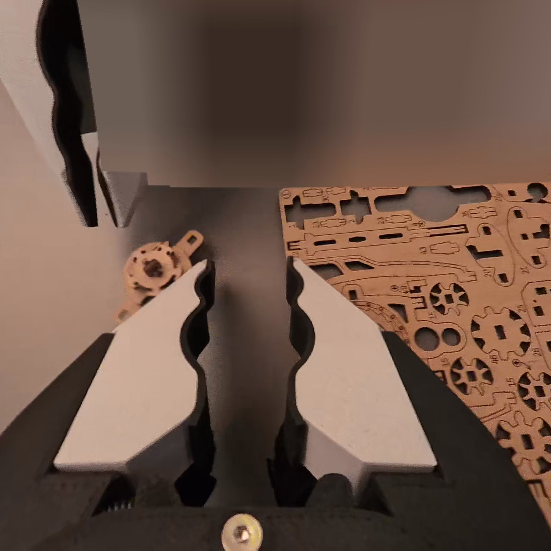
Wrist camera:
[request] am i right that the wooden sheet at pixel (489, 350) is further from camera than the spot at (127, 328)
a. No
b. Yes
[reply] b
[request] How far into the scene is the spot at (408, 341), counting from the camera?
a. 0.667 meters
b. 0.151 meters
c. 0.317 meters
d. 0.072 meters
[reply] b
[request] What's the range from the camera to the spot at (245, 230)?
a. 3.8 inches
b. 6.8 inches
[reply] b
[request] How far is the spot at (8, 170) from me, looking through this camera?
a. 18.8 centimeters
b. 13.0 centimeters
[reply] a
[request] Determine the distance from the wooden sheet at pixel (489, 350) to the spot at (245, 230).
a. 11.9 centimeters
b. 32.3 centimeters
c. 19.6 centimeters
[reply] a
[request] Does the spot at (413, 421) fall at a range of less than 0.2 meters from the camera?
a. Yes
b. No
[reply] a
